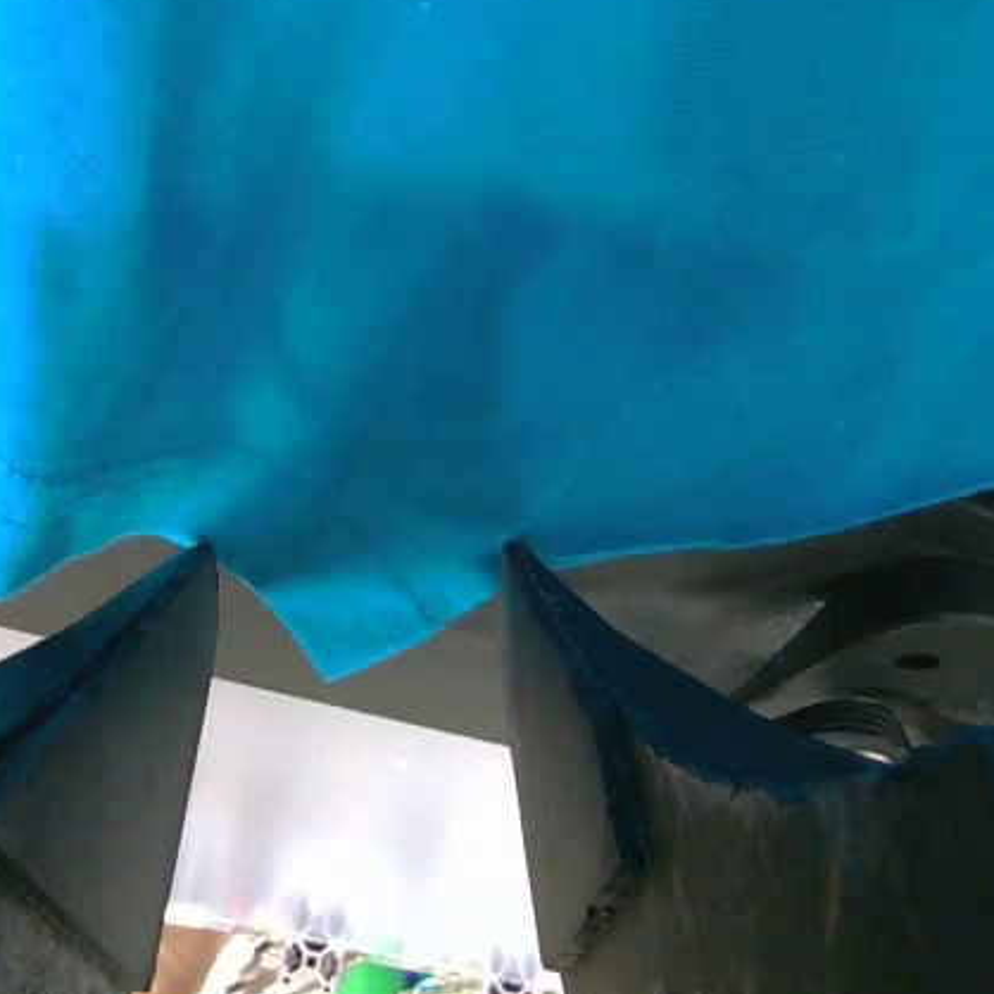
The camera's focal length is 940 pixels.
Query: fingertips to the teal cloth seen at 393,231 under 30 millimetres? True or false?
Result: false
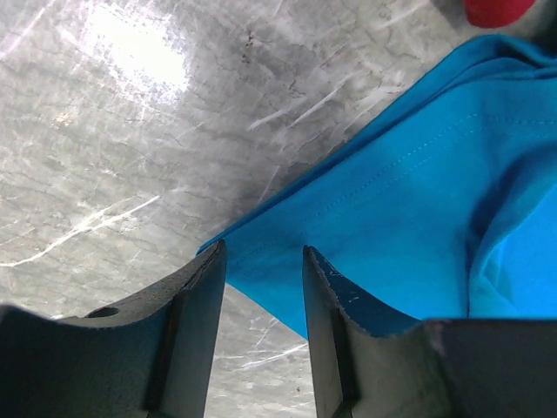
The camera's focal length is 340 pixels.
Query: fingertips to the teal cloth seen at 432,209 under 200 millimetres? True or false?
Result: true
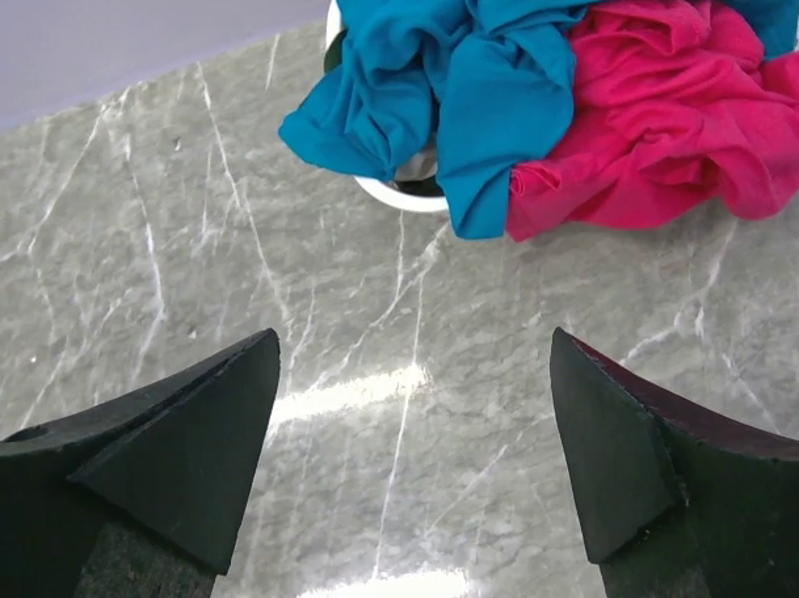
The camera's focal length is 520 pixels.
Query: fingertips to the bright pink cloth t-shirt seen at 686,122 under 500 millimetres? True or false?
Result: true
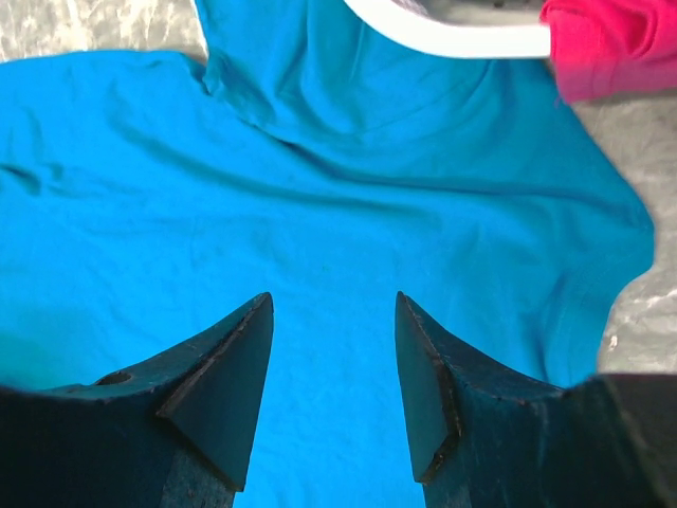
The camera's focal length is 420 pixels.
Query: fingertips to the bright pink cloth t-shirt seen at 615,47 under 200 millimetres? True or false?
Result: true
